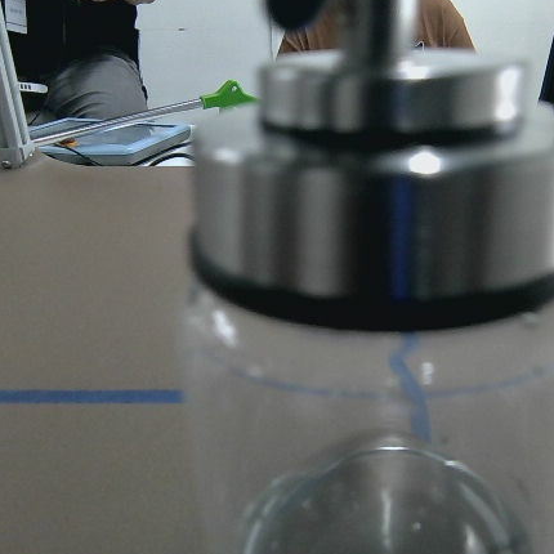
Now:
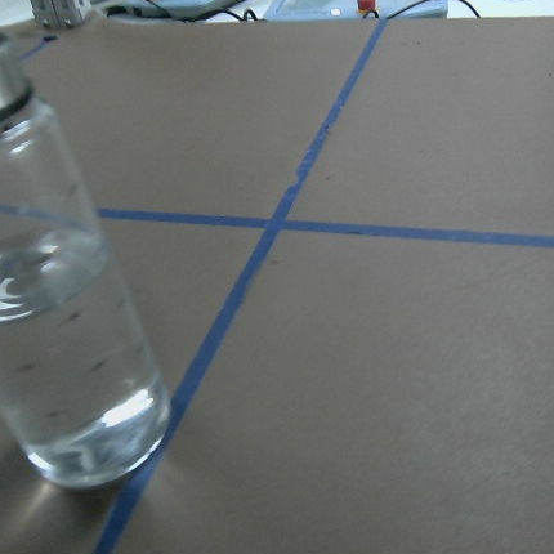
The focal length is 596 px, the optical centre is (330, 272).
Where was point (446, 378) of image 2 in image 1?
out of view
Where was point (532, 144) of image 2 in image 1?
out of view
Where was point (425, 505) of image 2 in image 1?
out of view
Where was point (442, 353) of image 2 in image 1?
out of view
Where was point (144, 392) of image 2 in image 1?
out of view
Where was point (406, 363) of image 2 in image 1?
out of view
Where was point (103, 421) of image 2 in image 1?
out of view
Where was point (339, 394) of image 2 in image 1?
out of view
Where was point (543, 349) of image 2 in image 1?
out of view
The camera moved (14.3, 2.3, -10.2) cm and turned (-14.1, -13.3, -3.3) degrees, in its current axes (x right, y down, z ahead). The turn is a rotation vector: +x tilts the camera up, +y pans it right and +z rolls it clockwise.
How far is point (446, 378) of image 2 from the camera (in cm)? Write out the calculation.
In image 1: out of view, so can't triangulate
Depth by eye ≈ 27.2 cm
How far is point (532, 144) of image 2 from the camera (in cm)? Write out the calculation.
In image 1: out of view, so can't triangulate
Depth by eye ≈ 43.0 cm
